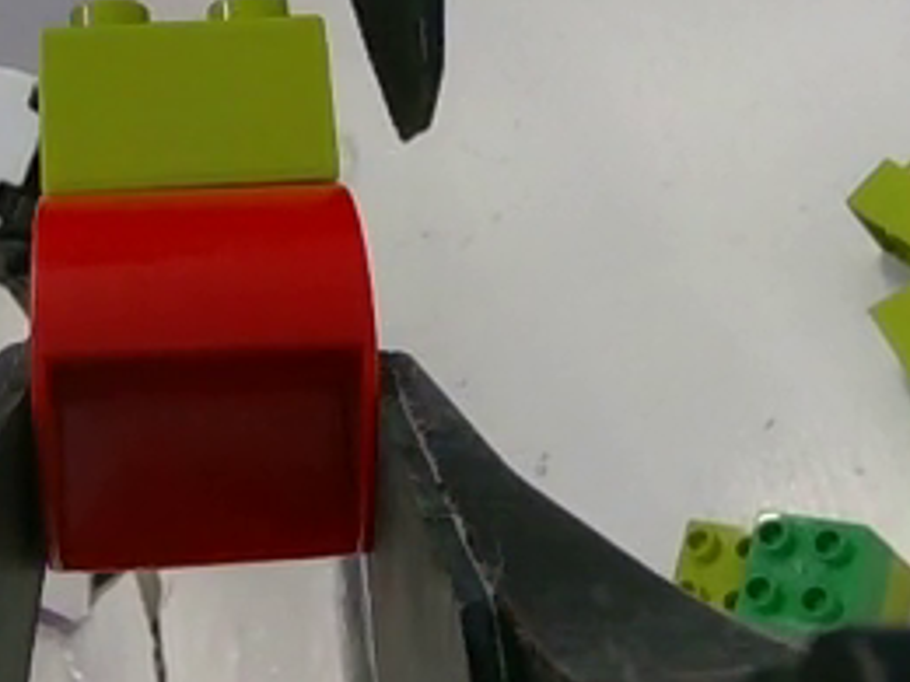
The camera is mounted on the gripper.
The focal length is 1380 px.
Is the red lego @ [201, 316] narrow enough for the fingers, given they open to 1.3 centimeters?
A. No
B. Yes
A.
The yellow-green brick @ [152, 106] won't move. To reach it, does the red lego @ [201, 316] go up or down in the image?
A. down
B. up
B.
Is the measured width of the yellow-green brick @ [152, 106] below 3.4 centimeters?
A. Yes
B. No
A.
Which horizontal direction should the red lego @ [201, 316] be moved so that it is in the centre of the image, not off to one side?
A. right
B. left
A.
To be centred horizontally in the shot, must the yellow-green brick @ [152, 106] move to the right or to the left?
A. left
B. right
B.
